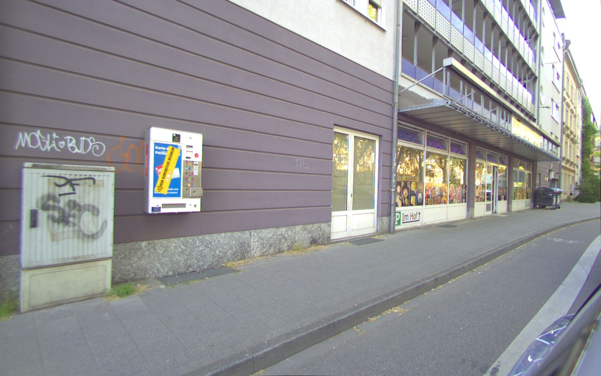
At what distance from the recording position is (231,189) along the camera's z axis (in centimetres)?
487

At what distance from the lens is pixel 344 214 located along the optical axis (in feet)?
23.1

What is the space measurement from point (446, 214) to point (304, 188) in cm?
729

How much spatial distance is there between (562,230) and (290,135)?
11252 mm

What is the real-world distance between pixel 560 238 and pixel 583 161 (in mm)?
45535

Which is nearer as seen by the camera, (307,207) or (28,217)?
(28,217)

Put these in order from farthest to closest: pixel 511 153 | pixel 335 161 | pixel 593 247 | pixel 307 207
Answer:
pixel 511 153 → pixel 593 247 → pixel 335 161 → pixel 307 207

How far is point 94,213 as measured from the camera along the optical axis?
3345mm

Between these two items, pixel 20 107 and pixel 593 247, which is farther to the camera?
pixel 593 247

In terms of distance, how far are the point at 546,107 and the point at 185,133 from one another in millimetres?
28193

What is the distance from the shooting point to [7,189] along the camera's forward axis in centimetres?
311

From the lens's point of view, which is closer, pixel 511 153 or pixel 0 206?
pixel 0 206

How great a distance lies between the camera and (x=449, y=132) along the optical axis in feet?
35.6

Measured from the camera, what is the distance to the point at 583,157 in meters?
42.1

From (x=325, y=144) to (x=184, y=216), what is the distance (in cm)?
321

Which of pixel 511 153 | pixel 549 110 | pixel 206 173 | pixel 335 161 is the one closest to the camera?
pixel 206 173

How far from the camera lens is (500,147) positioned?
1480 cm

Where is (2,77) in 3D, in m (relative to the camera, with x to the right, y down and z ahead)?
(-2.89, -1.01, 3.06)

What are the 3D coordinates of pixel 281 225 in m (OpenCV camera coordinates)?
(-0.27, 0.70, 5.59)

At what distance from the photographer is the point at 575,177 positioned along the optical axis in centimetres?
3648

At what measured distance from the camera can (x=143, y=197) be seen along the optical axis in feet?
13.1

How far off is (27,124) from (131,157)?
1.02 metres

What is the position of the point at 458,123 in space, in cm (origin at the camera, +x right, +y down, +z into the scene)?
(515, -186, 989)
